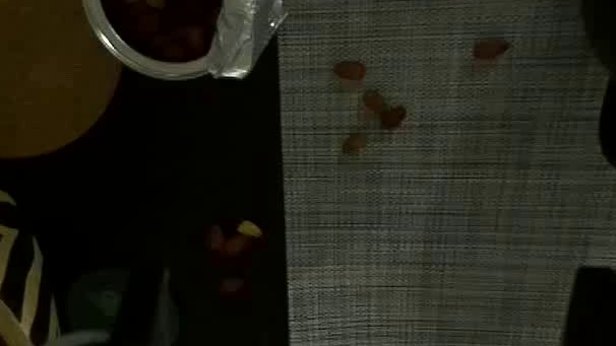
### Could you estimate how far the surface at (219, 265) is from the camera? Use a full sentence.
From the lens, the surface at (219, 265) is about 51.4 cm away.

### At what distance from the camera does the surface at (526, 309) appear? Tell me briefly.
The depth of the surface at (526, 309) is 51.5 cm.

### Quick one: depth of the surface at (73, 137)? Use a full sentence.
Measured from the camera, the surface at (73, 137) is 47.3 cm away.

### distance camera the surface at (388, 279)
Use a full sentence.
In this image, the depth of the surface at (388, 279) is roughly 51.1 cm.

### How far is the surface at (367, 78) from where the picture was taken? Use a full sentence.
Seen from the camera, the surface at (367, 78) lies at a depth of 44.2 cm.

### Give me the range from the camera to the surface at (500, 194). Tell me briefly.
The scene depth at the surface at (500, 194) is 47.3 cm.

